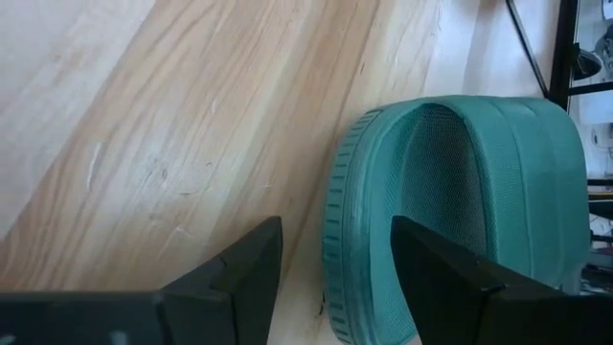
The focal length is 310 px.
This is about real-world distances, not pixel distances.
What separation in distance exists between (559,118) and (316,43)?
12.5 centimetres

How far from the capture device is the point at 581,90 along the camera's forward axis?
15.16 inches

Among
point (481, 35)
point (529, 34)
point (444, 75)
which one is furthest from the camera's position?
point (529, 34)

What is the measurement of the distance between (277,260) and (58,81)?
7.2 centimetres

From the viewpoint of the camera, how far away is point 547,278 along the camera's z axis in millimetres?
137

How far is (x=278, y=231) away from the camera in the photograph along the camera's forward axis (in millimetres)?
95

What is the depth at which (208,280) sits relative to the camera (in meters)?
0.063

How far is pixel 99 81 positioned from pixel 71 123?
0.040 ft

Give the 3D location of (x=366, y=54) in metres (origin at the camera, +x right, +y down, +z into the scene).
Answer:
(0.029, -0.058, 0.150)

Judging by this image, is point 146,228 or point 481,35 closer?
point 146,228

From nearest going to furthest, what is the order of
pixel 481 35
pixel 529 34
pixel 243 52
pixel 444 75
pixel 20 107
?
pixel 20 107, pixel 243 52, pixel 444 75, pixel 481 35, pixel 529 34

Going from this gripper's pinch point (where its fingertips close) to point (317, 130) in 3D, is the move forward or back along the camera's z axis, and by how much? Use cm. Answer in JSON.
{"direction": "forward", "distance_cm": 1.9}

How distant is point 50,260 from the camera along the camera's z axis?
7.1 cm

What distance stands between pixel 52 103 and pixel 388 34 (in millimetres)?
148

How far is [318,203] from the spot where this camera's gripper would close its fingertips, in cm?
2.1

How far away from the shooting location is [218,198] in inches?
3.89

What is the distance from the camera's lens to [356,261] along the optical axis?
0.098 meters

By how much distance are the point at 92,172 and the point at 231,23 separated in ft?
0.203

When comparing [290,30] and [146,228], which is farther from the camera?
[290,30]

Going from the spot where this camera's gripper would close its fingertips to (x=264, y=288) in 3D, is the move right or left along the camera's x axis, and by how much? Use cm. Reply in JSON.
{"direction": "left", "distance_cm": 2.1}

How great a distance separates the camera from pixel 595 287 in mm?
2382

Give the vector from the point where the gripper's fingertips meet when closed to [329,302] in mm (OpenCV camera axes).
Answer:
(-3, 25, -4)

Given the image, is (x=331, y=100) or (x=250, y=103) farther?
(x=331, y=100)

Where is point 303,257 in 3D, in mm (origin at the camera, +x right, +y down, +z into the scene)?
(-1, 33, 123)

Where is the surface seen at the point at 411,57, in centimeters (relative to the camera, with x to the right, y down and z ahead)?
(6.0, -6.7, 17.8)

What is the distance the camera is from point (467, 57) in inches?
9.16

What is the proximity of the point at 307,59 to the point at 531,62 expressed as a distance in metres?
0.350
